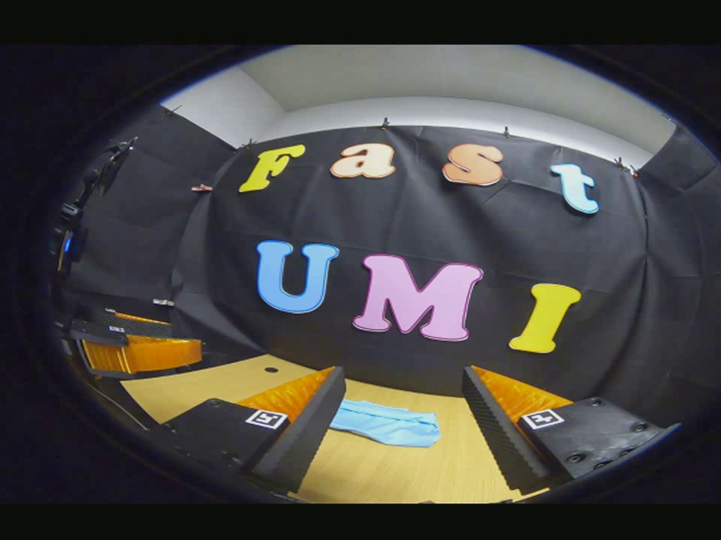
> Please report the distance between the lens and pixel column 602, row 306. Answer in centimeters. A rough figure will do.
49 cm
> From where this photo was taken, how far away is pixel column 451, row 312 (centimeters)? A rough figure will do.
70 cm
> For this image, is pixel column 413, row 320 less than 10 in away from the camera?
No
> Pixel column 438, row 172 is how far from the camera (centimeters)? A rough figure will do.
73 cm
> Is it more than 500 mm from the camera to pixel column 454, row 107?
Yes
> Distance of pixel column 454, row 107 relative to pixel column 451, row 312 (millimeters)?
1068 mm
